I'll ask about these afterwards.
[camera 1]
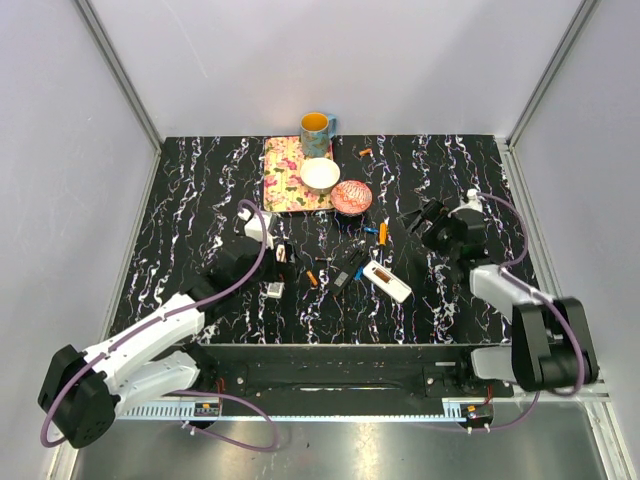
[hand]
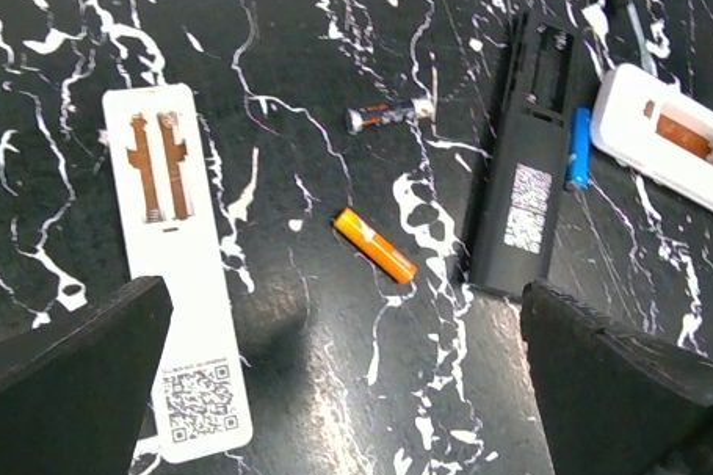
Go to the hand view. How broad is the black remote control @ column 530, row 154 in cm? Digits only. 3.8
